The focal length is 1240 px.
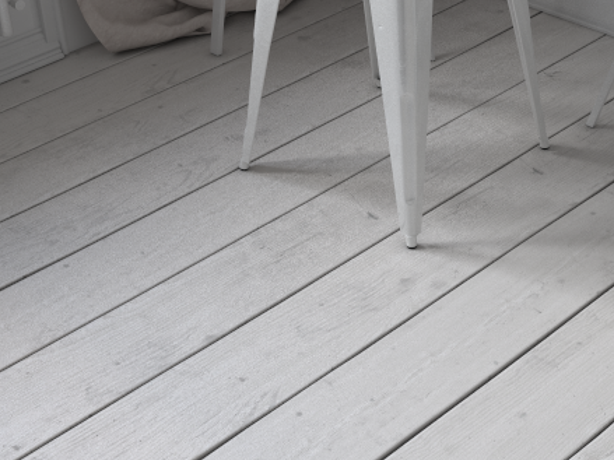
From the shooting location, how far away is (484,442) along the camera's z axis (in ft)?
5.49

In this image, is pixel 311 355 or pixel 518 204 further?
pixel 518 204

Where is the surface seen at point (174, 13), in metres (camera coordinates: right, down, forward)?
(-0.29, -0.48, 2.70)

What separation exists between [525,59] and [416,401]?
693mm

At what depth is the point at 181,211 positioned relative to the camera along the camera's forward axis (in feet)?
7.10

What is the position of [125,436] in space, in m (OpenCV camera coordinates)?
(-0.25, 0.28, 1.72)

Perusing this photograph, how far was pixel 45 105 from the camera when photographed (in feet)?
8.21

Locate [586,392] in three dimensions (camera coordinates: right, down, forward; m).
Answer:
(0.39, 0.22, 1.74)

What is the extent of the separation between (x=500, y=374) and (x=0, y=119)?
1.20m

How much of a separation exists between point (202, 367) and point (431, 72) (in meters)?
0.97

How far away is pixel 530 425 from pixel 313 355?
1.09ft

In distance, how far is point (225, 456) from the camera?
1680 millimetres

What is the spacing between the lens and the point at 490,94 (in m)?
2.44

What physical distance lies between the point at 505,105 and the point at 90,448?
111 cm

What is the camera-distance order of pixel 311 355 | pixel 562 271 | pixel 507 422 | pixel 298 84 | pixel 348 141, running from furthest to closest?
pixel 298 84 > pixel 348 141 > pixel 562 271 > pixel 311 355 > pixel 507 422

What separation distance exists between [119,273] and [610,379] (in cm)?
79

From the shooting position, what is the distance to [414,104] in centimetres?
193

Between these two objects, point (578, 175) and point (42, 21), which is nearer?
point (578, 175)

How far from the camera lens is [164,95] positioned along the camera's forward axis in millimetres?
2510

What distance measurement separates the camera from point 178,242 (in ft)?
6.85

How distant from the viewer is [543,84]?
246 centimetres

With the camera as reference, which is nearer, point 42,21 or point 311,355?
point 311,355

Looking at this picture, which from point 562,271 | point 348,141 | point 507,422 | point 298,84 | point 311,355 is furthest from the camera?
point 298,84
